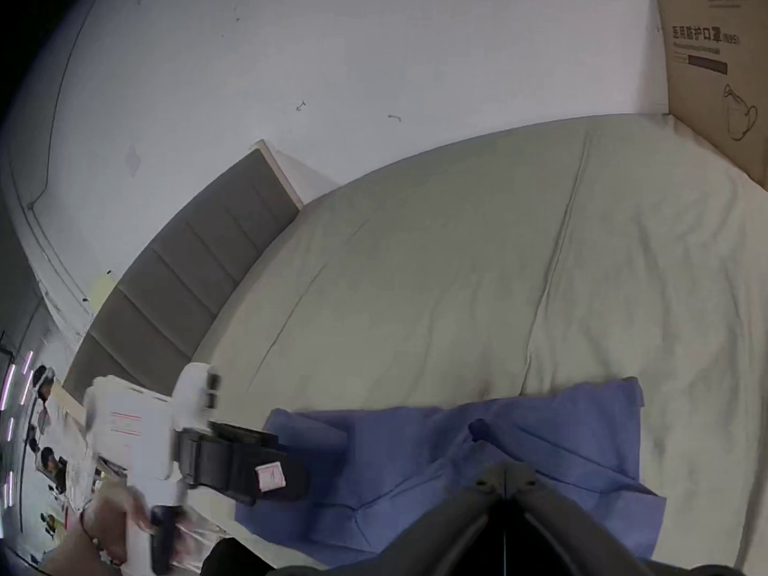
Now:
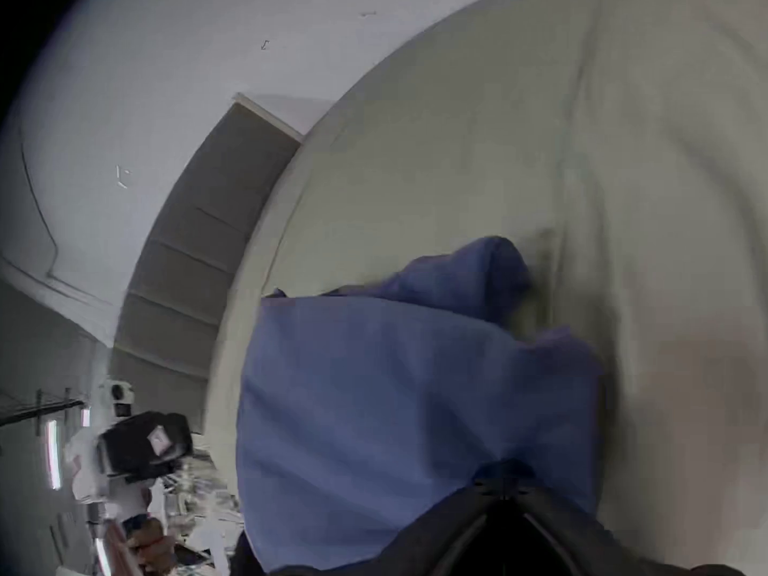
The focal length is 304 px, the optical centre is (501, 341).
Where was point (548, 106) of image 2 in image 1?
[531, 302]
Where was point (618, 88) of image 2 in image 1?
[570, 299]
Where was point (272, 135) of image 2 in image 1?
[277, 192]
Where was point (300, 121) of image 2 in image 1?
[305, 189]
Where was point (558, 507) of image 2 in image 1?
on the gripper
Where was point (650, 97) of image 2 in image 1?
[584, 308]
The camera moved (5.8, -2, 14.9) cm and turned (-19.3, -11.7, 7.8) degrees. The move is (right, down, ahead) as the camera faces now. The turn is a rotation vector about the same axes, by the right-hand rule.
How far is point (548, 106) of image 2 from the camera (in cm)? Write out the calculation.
Same point in image 1: (531, 302)
Lens distortion: too large to triangulate
Depth by eye ≈ 14.7 cm
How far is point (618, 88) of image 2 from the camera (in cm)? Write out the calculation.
Same point in image 1: (570, 299)
Lens distortion: too large to triangulate
Depth by eye ≈ 12.6 cm
